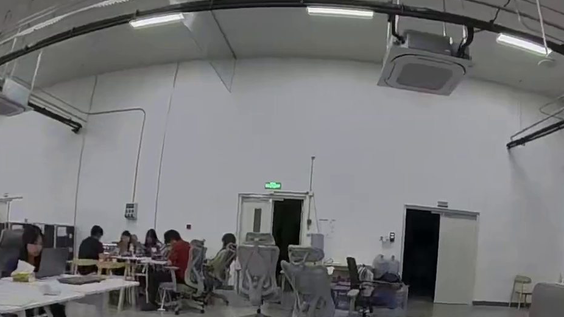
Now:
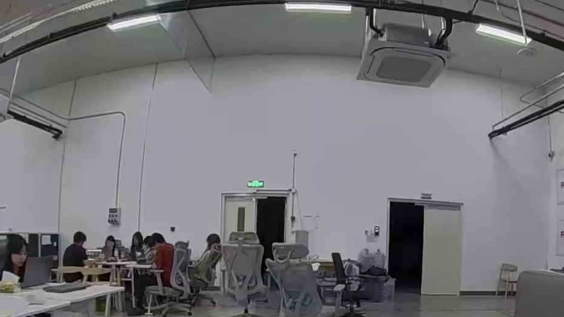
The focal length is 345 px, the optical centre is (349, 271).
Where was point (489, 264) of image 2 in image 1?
[503, 275]
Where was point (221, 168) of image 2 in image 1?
[239, 169]
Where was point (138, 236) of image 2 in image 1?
[152, 233]
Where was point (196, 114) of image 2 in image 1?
[216, 113]
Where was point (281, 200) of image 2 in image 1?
[297, 203]
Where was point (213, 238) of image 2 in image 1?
[229, 238]
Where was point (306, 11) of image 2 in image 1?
[328, 15]
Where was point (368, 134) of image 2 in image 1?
[387, 140]
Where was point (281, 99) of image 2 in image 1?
[301, 102]
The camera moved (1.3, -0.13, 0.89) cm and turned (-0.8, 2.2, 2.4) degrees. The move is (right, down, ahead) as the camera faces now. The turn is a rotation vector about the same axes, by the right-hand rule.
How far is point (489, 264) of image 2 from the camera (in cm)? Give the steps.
In image 1: (503, 275)
Lens distortion: too large to triangulate
Depth: about 758.0 cm
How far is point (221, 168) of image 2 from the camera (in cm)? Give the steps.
In image 1: (239, 169)
Lens distortion: too large to triangulate
Depth: about 681.1 cm
